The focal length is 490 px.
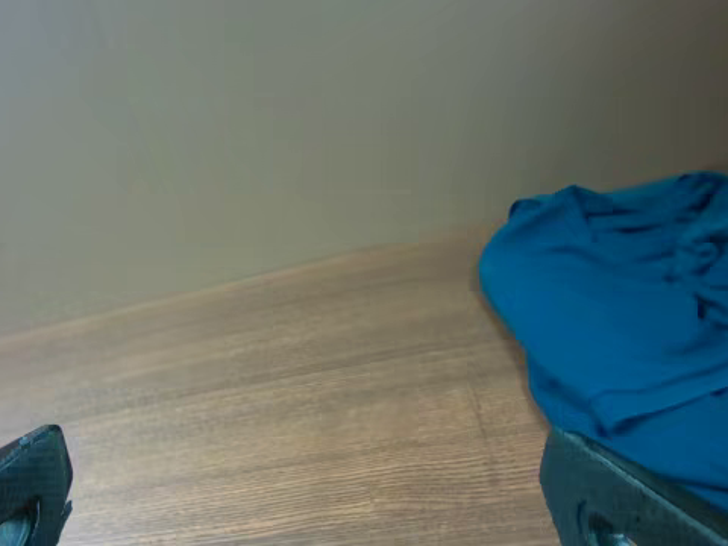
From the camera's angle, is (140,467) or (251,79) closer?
(140,467)

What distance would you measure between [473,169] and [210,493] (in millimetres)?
451

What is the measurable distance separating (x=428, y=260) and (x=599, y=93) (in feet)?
0.866

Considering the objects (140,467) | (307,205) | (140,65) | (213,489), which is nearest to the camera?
(213,489)

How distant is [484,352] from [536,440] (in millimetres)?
95

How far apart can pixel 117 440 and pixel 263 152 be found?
0.343 m

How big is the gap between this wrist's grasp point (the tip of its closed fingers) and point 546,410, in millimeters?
269

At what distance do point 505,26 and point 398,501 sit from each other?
0.474 m

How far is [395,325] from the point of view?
0.466 metres

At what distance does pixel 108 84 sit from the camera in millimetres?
517

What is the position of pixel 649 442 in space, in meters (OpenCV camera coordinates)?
(0.153, 0.091, 0.278)

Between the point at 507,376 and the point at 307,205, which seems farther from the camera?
the point at 307,205

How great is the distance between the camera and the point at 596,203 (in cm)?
52.4

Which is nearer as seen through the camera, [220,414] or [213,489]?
[213,489]

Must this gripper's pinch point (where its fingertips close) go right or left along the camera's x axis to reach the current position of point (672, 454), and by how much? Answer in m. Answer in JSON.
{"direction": "right", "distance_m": 0.168}

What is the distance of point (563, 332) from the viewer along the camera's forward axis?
36.9 cm

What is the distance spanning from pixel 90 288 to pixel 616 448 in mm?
621

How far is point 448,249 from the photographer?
1.903ft

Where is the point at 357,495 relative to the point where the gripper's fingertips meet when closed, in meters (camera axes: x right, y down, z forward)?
(0.005, 0.104, 0.213)

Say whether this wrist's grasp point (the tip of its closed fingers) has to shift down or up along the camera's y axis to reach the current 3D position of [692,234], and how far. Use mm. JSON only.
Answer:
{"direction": "up", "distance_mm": 67}

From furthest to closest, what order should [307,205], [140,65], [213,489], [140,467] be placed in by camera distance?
[307,205] > [140,65] > [140,467] > [213,489]

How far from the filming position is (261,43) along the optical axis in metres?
0.513

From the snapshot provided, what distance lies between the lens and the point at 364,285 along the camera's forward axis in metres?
0.545

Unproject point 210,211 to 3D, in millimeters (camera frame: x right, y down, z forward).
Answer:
(-192, -76, 596)

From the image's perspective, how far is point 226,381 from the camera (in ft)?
1.455

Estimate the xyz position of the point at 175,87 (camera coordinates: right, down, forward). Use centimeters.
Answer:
(-20.9, -20.6, 52.5)

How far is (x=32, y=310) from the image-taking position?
0.641 metres
